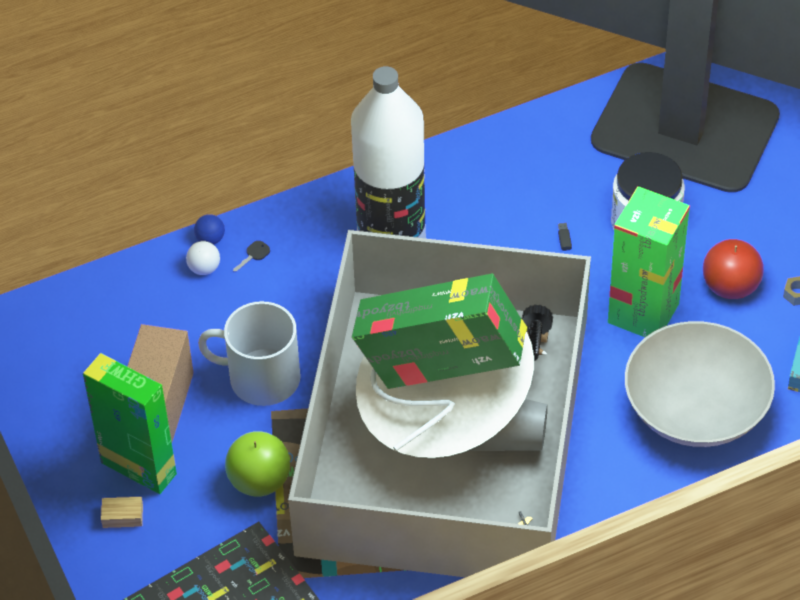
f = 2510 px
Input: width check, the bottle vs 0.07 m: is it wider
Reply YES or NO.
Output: YES
